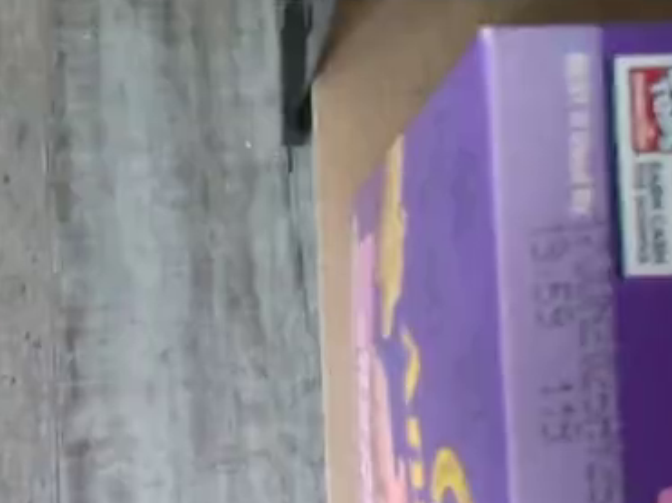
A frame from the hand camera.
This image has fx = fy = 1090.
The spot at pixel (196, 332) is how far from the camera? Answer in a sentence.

The distance between the lens and the spot at pixel (196, 332) is 38.8 centimeters.

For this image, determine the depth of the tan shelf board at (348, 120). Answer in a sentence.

The tan shelf board at (348, 120) sits 32.6 centimeters from the camera.

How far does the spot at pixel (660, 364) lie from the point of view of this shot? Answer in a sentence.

The spot at pixel (660, 364) lies at roughly 12.2 centimeters from the camera.

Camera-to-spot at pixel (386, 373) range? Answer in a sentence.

In this image, the depth of the spot at pixel (386, 373) is roughly 21.2 centimeters.

